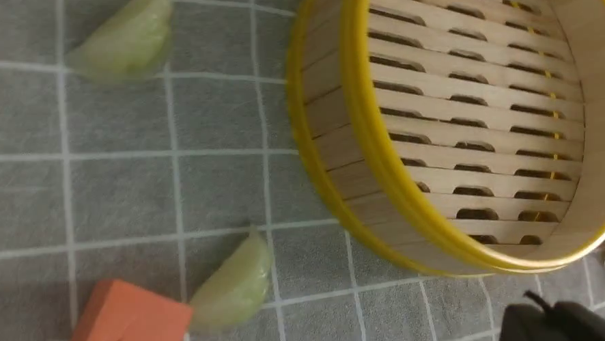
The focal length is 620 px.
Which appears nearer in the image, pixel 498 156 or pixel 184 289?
pixel 184 289

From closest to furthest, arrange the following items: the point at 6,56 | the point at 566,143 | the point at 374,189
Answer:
the point at 6,56 → the point at 374,189 → the point at 566,143

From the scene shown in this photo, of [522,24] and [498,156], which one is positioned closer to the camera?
[498,156]

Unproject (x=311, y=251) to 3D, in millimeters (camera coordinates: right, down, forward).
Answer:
(5, 43, 329)

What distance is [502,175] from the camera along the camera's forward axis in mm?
372

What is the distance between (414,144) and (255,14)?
0.11 metres

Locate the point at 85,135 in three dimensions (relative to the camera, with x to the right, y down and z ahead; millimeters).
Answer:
(-98, -16, 281)

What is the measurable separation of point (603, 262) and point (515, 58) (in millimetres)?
168

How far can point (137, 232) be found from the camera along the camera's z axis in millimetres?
285

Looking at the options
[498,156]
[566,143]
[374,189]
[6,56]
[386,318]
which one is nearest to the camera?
[6,56]

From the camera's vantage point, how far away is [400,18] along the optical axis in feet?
1.19

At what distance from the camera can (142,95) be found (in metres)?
0.30

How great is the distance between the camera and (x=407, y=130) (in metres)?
0.34

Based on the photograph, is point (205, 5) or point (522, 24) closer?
point (205, 5)

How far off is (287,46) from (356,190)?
3.66 inches

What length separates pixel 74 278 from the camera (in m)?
0.27

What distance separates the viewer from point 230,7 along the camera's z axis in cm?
33.2

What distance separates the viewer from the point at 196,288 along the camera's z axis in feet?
0.96

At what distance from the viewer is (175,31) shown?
313 millimetres

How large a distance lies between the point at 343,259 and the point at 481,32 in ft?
0.56

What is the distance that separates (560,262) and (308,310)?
14.0 centimetres

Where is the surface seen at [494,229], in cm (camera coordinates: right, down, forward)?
(11.1, 3.5, 35.7)

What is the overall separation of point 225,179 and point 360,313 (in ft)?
0.34
